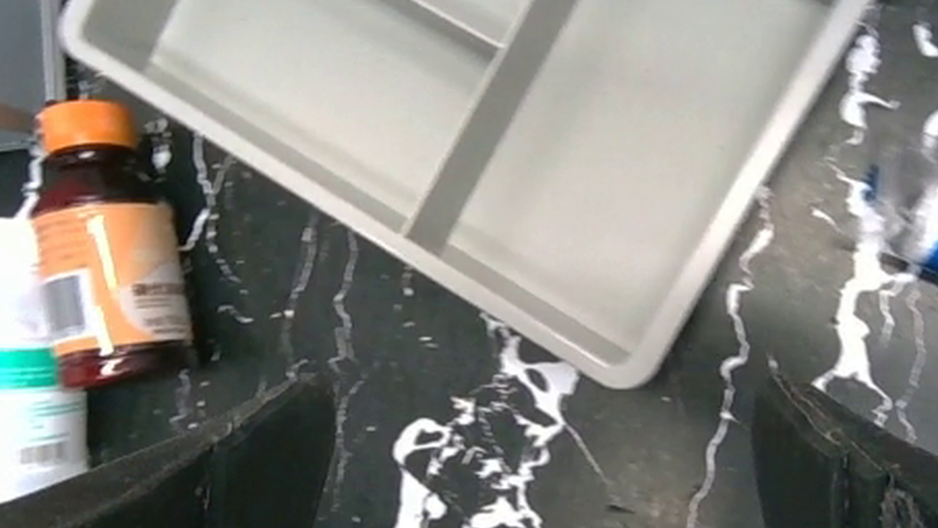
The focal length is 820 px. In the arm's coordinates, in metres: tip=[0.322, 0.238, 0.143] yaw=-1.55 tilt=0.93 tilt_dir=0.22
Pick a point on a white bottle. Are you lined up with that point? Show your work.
White bottle: at (11, 429)
Where the gripper would land if lowered vertically: (628, 362)
Error right in the picture ≈ -0.214 m
Error up in the picture ≈ -0.027 m
Picture right, in the arm's axes = (cos(yaw), sin(yaw)) = (cos(-1.55), sin(-1.55)) = (0.021, -1.000)
Picture up, in the arm's axes = (-sin(yaw), cos(yaw)) = (1.000, 0.021)
Move = error right × picture right + error up × picture up = -0.214 × (0.021, -1.000) + (-0.027) × (1.000, 0.021) = (-0.031, 0.213) m
Goal = tip + move = (0.322, 0.238) + (-0.031, 0.213) = (0.291, 0.451) m
Length of the move = √((-0.031)² + 0.213²) = 0.215 m
Lined up (within 0.02 m)? 0.215 ≥ 0.02, so no
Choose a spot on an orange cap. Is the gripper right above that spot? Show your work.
Orange cap: at (75, 123)
Where the gripper would land if lowered vertically: (628, 362)
Error right in the picture ≈ -0.192 m
Error up in the picture ≈ 0.079 m
Picture right, in the arm's axes = (cos(yaw), sin(yaw)) = (cos(-1.55), sin(-1.55)) = (0.021, -1.000)
Picture up, in the arm's axes = (-sin(yaw), cos(yaw)) = (1.000, 0.021)
Move = error right × picture right + error up × picture up = -0.192 × (0.021, -1.000) + 0.079 × (1.000, 0.021) = (0.075, 0.194) m
Goal = tip + move = (0.322, 0.238) + (0.075, 0.194) = (0.397, 0.432) m
Length of the move = √(0.075² + 0.194²) = 0.208 m
Lined up (within 0.02 m)? 0.208 ≥ 0.02, so no
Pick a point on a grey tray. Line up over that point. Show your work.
Grey tray: at (512, 40)
Where the gripper would land if lowered vertically: (628, 362)
Error right in the picture ≈ -0.035 m
Error up in the picture ≈ 0.097 m
Picture right, in the arm's axes = (cos(yaw), sin(yaw)) = (cos(-1.55), sin(-1.55)) = (0.021, -1.000)
Picture up, in the arm's axes = (-sin(yaw), cos(yaw)) = (1.000, 0.021)
Move = error right × picture right + error up × picture up = -0.035 × (0.021, -1.000) + 0.097 × (1.000, 0.021) = (0.096, 0.037) m
Goal = tip + move = (0.322, 0.238) + (0.096, 0.037) = (0.418, 0.275) m
Length of the move = √(0.096² + 0.037²) = 0.103 m
Already lined up (within 0.02 m)? 0.103 ≥ 0.02, so no
